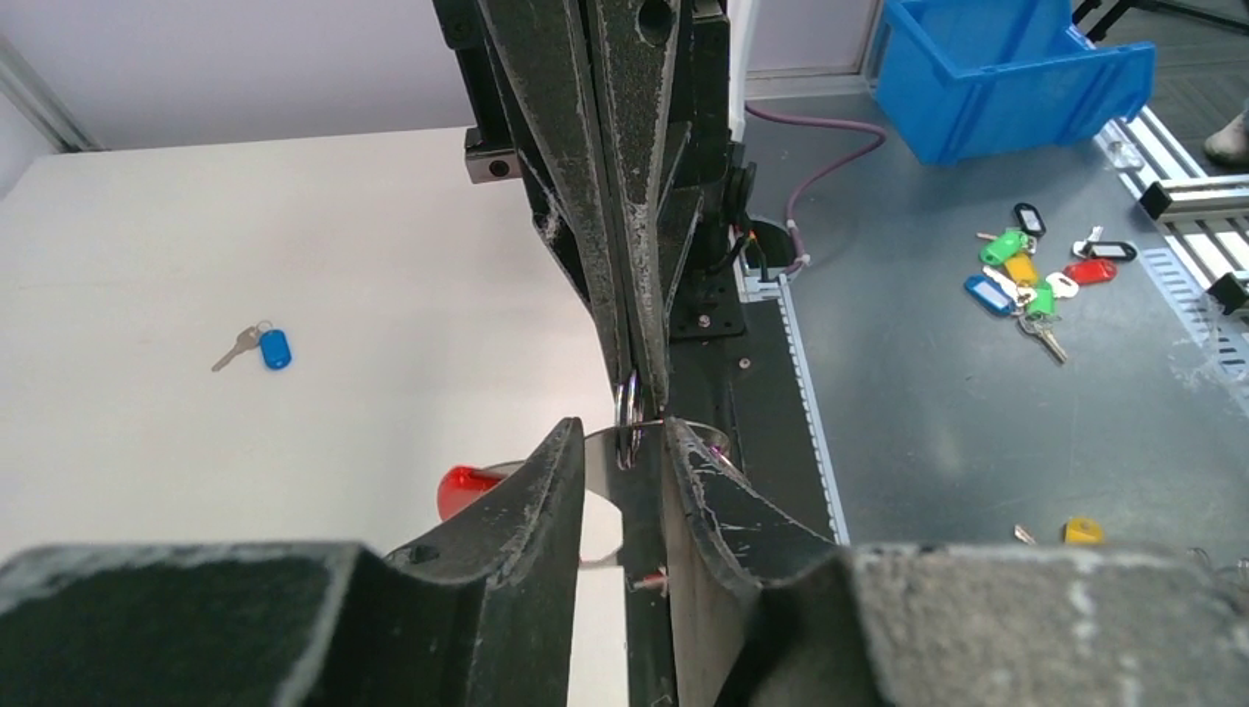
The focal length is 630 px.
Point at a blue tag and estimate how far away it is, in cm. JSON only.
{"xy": [274, 349], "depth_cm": 57.6}
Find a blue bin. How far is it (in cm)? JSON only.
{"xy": [999, 84], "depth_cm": 59.2}
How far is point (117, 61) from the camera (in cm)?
74.4
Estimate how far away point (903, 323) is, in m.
0.563
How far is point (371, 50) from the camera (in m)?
0.748
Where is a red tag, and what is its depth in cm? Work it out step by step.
Position in the image: (1095, 271)
Edge pixels: (1065, 275), (1115, 268)
Size in pixels = sqrt((1115 - 1065)^2 + (275 - 268)^2) = 50 px
Real size ≈ 4.8 cm
Depth = focal length * real size / size in pixels = 630 * 4.8 / 50 = 60.5 cm
